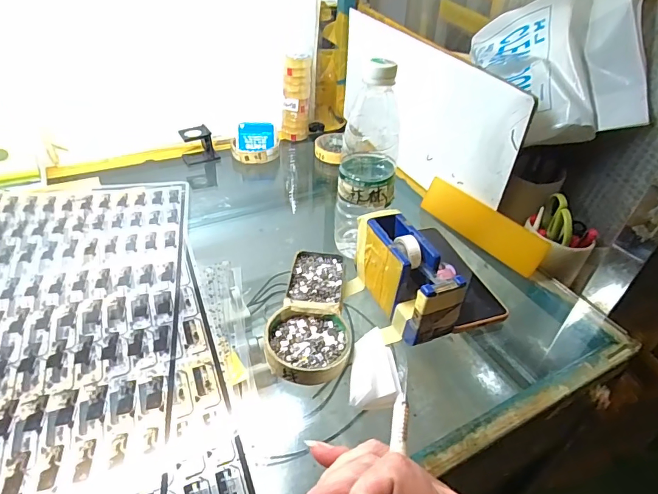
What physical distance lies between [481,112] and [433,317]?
0.961 ft

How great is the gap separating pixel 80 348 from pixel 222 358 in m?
0.13

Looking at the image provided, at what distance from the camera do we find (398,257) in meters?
0.41

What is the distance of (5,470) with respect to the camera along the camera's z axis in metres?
0.30

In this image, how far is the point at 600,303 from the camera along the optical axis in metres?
0.48

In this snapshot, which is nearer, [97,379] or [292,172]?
[97,379]

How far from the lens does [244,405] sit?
0.35 m

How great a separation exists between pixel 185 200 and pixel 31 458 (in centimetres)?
36.5

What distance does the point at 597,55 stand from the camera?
490mm

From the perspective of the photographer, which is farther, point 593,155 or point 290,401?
point 593,155

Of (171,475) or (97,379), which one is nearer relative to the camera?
(171,475)

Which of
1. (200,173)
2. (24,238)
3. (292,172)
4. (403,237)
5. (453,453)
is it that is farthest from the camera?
(292,172)

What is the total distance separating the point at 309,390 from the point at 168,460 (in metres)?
0.12

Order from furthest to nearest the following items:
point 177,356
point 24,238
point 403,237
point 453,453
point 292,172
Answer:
point 292,172
point 24,238
point 403,237
point 177,356
point 453,453

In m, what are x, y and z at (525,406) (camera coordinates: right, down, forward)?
(0.181, 0.147, 0.388)

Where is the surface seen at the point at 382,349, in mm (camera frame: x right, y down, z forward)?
(49, 94, 385)

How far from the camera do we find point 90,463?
0.31 m

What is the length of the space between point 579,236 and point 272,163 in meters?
0.49

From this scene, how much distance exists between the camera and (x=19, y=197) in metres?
0.57

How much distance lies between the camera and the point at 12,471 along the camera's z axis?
30.5cm

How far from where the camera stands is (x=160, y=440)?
0.32m

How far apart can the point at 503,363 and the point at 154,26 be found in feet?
2.69

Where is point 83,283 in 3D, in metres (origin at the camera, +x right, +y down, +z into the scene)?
(-0.269, 0.040, 0.460)
